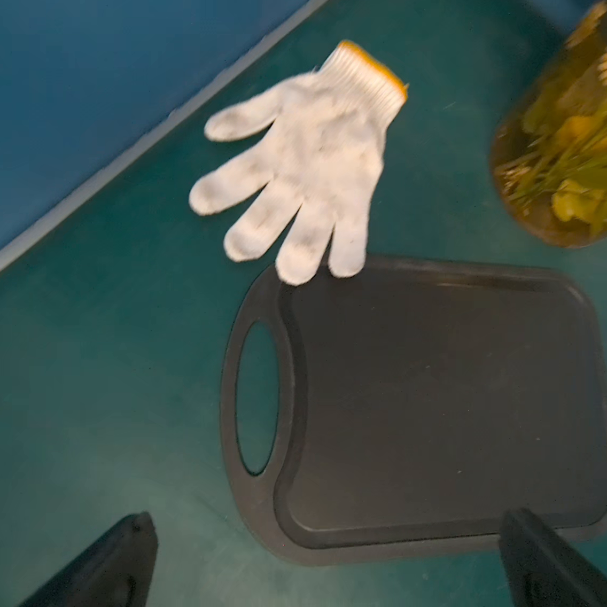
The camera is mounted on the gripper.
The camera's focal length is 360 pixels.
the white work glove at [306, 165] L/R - left
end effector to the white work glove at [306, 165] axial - 231 mm
